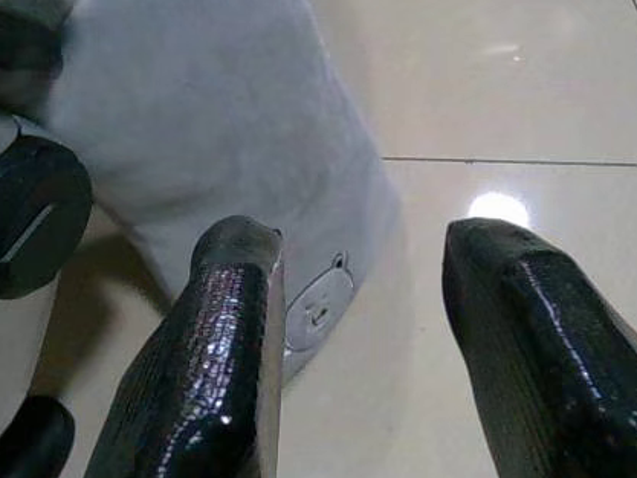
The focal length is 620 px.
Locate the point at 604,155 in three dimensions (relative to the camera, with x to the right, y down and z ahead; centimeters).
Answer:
(31.0, -9.2, 67.0)

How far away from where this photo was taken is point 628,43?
75.2cm

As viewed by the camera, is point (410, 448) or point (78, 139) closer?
point (78, 139)

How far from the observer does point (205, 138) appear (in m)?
0.365

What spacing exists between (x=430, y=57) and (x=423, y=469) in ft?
1.465

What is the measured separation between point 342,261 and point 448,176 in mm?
187

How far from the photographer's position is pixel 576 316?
66mm

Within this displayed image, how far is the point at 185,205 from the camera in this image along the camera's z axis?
15.25 inches

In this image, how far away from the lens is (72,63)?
11.99 inches

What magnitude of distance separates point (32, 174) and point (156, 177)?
77mm

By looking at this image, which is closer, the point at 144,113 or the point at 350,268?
the point at 144,113

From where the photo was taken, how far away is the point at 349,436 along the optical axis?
1.736 ft

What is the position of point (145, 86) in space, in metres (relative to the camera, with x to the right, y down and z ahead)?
(-0.093, -0.082, 0.329)

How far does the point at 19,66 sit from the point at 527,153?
20.67 inches

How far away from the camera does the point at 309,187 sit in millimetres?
437

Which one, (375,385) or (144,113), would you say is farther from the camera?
(375,385)

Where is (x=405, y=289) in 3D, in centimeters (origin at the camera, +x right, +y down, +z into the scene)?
(8.0, 4.6, 57.7)

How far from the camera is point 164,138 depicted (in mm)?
351

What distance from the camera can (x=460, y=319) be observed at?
0.315ft

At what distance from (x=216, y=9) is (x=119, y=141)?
0.294 ft

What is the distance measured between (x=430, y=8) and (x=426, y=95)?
139mm
